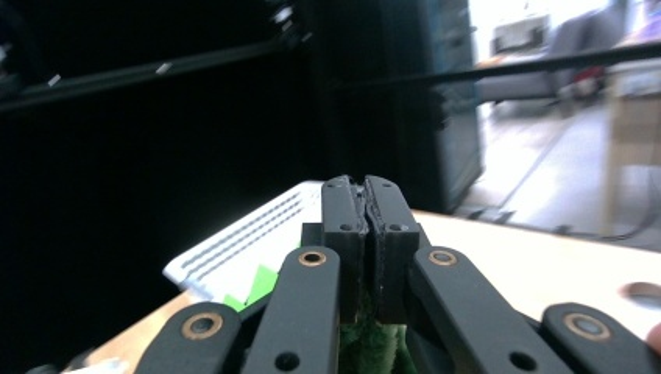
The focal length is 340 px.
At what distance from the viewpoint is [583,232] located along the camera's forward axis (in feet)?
4.464

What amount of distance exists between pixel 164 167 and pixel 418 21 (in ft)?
3.400

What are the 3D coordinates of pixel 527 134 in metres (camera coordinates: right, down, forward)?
(1.436, -0.377, 2.447)

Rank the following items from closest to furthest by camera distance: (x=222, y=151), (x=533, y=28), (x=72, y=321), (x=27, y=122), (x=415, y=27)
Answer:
(x=27, y=122)
(x=72, y=321)
(x=222, y=151)
(x=415, y=27)
(x=533, y=28)

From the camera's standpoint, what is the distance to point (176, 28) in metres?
0.683

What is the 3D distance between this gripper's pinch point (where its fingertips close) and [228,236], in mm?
460

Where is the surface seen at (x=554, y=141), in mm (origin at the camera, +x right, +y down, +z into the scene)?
(1498, -305, 2248)

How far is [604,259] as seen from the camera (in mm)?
403

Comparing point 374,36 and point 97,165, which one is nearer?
point 97,165

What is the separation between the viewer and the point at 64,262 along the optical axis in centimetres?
58.6

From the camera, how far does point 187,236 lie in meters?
0.742

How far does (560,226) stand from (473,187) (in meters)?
0.520

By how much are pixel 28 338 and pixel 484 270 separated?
72.5 centimetres

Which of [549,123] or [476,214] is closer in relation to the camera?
[476,214]

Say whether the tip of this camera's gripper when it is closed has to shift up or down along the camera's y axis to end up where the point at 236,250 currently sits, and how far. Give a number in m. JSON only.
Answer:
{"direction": "down", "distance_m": 0.096}

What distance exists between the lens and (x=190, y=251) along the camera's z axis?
0.492 meters

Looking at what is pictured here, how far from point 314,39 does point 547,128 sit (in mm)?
2341

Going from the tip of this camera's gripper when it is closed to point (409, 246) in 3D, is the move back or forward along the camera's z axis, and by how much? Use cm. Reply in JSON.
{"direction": "back", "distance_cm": 3.3}

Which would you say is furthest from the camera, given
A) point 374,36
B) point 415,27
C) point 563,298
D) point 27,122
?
point 415,27

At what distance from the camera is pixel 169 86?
0.678 metres

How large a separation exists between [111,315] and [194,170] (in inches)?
12.70

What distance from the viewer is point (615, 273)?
1.247ft

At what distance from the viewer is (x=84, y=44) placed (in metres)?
0.572

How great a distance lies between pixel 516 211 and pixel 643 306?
1.405m

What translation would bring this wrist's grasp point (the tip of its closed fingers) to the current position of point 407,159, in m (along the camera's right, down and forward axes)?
(0.306, -0.116, 1.263)

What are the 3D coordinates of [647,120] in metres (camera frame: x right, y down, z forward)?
(1.053, -0.219, 1.117)

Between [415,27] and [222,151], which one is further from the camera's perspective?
[415,27]
